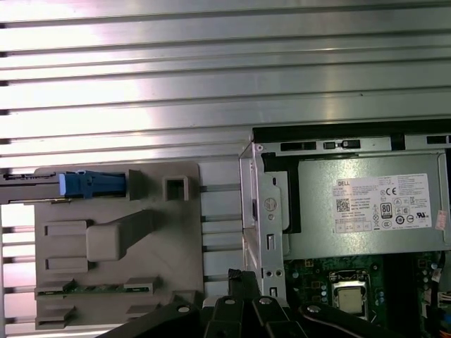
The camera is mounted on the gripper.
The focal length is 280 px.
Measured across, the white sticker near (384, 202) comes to 0.041 m.
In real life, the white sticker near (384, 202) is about 0.077 m long.
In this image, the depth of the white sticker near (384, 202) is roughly 0.215 m.
